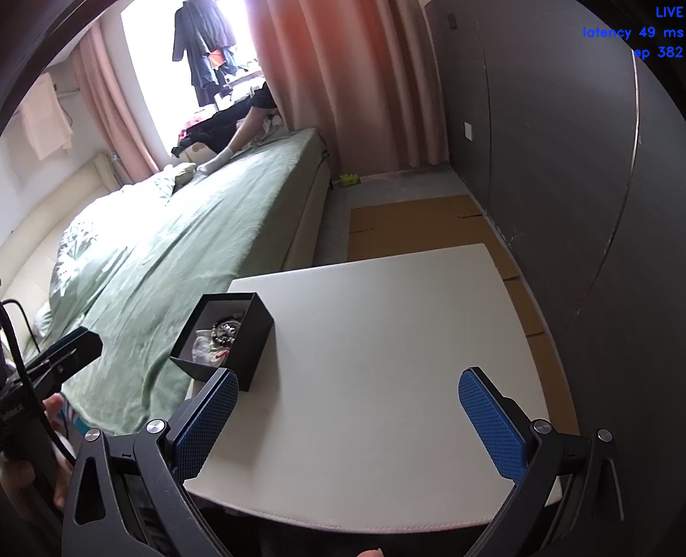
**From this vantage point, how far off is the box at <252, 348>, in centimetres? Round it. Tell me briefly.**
The box at <252, 348> sits about 32cm away.

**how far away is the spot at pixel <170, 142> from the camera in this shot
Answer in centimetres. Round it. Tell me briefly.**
I'd estimate 156cm.

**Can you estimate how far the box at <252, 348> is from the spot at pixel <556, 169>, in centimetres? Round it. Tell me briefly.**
Looks like 82cm.

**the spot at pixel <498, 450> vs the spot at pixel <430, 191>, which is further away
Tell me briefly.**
I'd go with the spot at pixel <430, 191>.

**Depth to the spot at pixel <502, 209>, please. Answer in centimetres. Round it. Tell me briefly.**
Roughly 95cm.

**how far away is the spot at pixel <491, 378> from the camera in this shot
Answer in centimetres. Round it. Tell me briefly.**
About 24cm.

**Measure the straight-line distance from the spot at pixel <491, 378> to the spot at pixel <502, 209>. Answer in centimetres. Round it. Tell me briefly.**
About 98cm apart.

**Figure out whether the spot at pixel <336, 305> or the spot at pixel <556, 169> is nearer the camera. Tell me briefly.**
The nearer one is the spot at pixel <336, 305>.

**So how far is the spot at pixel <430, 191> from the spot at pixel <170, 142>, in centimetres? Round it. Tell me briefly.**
The distance is about 206cm.

